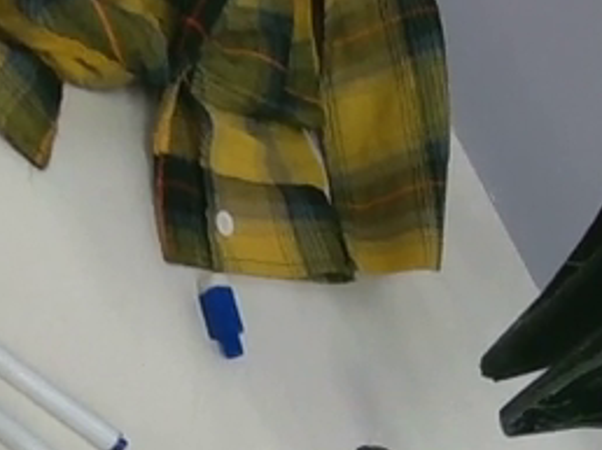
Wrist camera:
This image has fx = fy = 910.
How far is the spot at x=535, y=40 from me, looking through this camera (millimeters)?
About 721 millimeters.

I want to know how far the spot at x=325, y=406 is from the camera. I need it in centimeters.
Maybe 44.6 centimeters.

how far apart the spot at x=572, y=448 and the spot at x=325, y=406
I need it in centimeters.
I get 21.4 centimeters.

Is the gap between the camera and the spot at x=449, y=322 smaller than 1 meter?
yes

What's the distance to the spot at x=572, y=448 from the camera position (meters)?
Its depth is about 0.583 meters.

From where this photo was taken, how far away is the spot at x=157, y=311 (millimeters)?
The depth is 402 millimeters.

